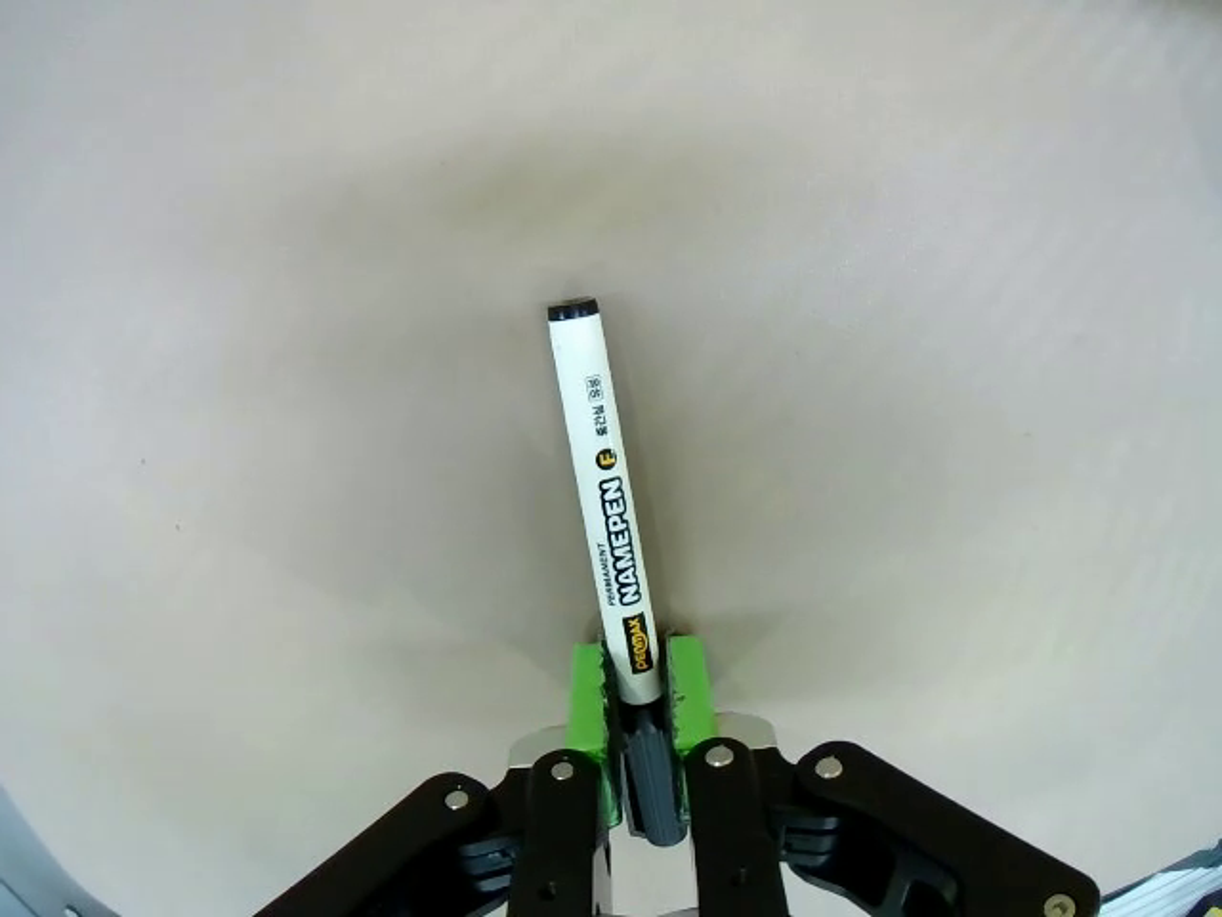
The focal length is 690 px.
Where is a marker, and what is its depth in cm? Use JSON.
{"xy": [575, 323], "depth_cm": 12.6}
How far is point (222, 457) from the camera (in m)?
0.146
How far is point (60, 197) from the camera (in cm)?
12.3
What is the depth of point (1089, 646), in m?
0.156
